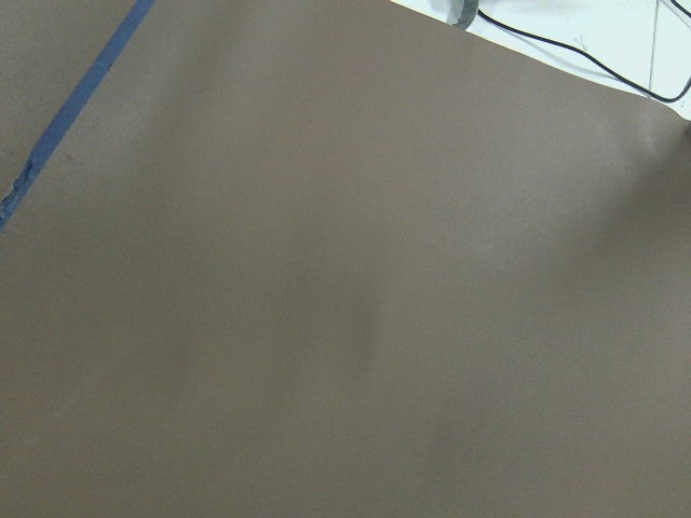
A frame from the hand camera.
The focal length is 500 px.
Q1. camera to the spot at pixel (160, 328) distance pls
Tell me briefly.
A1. The camera is separated from the spot at pixel (160, 328) by 24.0 centimeters.

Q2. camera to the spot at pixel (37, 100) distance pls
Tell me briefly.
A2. The camera is separated from the spot at pixel (37, 100) by 27.0 centimeters.

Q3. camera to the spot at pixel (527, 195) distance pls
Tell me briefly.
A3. The camera is separated from the spot at pixel (527, 195) by 30.6 centimeters.

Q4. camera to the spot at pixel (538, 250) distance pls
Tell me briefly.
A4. The camera is separated from the spot at pixel (538, 250) by 29.4 centimeters.

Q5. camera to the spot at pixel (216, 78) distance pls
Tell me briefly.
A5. The camera is separated from the spot at pixel (216, 78) by 29.5 centimeters.

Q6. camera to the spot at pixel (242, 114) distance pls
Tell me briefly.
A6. The camera is separated from the spot at pixel (242, 114) by 29.0 centimeters.

